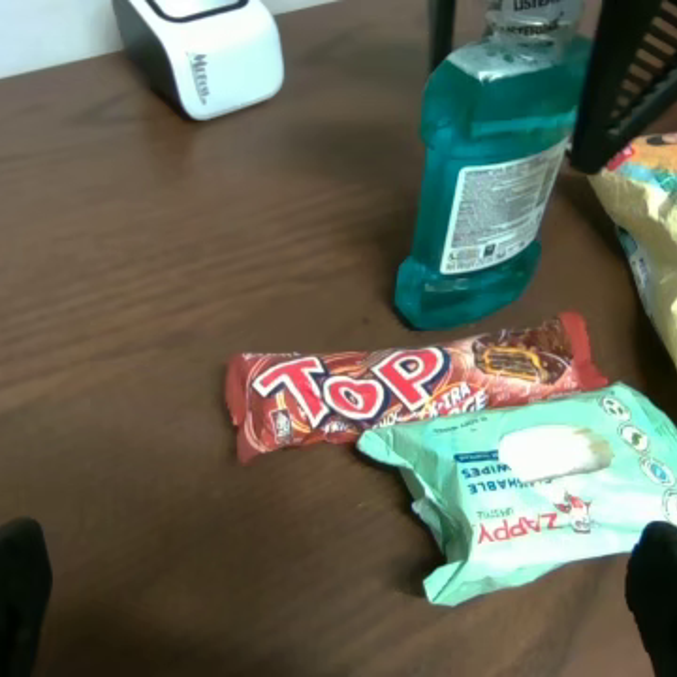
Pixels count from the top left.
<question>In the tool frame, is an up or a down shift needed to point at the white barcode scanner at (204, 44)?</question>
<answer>It's up.</answer>
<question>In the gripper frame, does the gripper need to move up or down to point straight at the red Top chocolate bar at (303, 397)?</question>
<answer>The gripper should go down.</answer>
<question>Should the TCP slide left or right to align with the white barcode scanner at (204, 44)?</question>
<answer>Left, I think.</answer>
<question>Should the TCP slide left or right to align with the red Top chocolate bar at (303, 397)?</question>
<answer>Left, I think.</answer>
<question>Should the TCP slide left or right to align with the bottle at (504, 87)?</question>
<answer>Right, I think.</answer>
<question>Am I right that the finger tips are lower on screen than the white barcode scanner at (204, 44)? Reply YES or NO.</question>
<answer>YES.</answer>
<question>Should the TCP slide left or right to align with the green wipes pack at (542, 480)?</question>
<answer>Right, I think.</answer>
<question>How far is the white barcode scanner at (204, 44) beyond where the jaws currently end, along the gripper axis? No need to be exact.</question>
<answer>39 cm more.</answer>
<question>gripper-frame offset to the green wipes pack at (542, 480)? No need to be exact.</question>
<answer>Shift 7 cm to the right, 7 cm down and 10 cm forward.</answer>
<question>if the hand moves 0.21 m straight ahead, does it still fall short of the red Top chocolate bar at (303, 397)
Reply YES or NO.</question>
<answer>NO.</answer>
